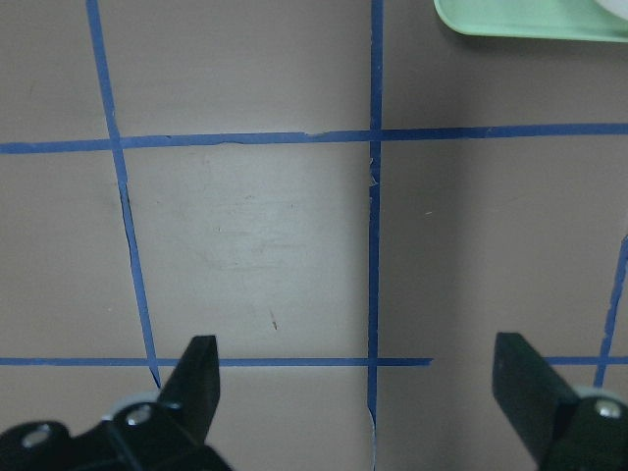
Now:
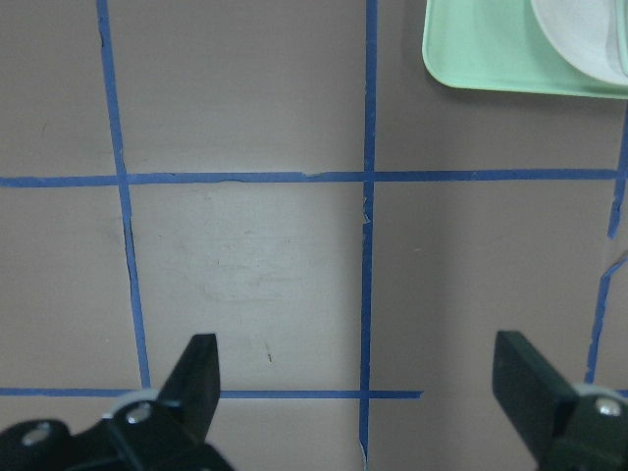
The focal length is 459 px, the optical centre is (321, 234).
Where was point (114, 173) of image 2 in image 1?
[107, 136]
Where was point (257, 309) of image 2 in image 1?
[261, 277]
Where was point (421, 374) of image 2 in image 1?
[431, 341]
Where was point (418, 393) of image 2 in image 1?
[428, 361]
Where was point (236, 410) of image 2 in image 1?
[242, 379]
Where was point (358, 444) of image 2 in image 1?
[367, 411]
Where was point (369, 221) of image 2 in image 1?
[376, 183]
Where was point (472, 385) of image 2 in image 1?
[484, 352]
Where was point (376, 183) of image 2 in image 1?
[383, 143]
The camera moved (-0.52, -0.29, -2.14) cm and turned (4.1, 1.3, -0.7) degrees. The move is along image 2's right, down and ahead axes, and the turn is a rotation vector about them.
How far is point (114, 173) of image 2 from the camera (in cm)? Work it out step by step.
In image 1: (107, 136)
Lens distortion: small
Without the rotation = (107, 136) rotated by (-4.1, -1.3, 0.7) degrees = (98, 166)
Disparity in x = 98 - 114 = -16 px
Pixels from centre = 98 - 321 = -223 px
Depth = (focal length * move right - pixels from centre * move ahead) / disparity = (459 * (-0.52) - (-223) * (-2.14)) / (-16) = (-238.68 - 477.22) / (-16) = -715.9 / (-16) = 44.7 cm
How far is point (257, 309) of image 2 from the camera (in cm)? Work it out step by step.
In image 1: (261, 277)
Lens distortion: small
Without the rotation = (261, 277) rotated by (-4.1, -1.3, 0.7) degrees = (249, 310)
Disparity in x = 249 - 257 = -8 px, too small to triangulate
Depth by eye ~ 47.6 cm
